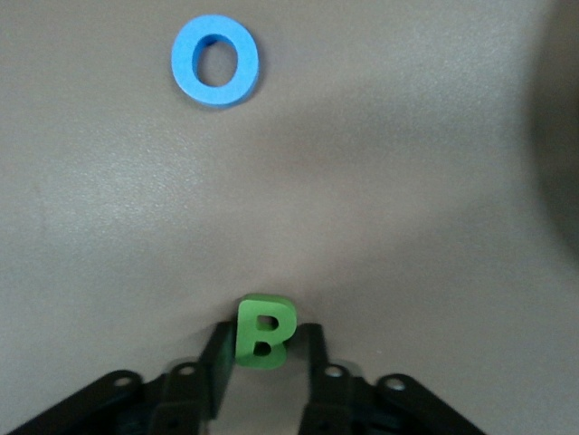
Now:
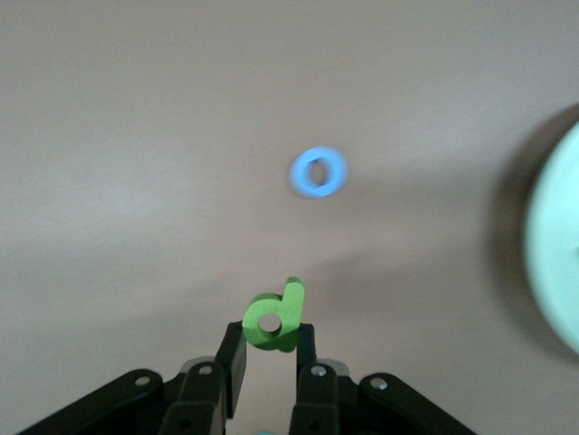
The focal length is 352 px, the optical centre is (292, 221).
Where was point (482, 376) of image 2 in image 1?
[491, 370]
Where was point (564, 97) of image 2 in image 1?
out of view
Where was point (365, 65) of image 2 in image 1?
out of view
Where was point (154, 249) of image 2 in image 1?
out of view
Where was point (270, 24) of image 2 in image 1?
out of view
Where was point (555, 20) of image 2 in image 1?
out of view
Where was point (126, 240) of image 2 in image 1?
out of view
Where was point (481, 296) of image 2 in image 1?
[479, 252]
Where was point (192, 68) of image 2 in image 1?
out of view
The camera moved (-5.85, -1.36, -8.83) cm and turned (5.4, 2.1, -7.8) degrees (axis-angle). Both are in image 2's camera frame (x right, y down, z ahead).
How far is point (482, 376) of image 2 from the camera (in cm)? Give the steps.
Match in image 1: (491, 370)
Lens distortion: small
Corrected for the turn = (491, 370) rotated by (-5.4, -2.1, 7.8) degrees = (459, 434)
Parallax in y = 434 - 376 = 58 px
Pixels from centre = 434 - 221 = 213 px
Depth = (focal length × move down - pixels from centre × move ahead) / parallax = (352 × (-1.36) - 213 × (-8.83)) / 58 = (-478.72 - (-1880.79)) / 58 = 1402.07 / 58 = 24.2 cm
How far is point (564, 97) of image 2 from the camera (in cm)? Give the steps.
Match in image 1: out of view, so can't triangulate
Estimated depth ≈ 23.2 cm
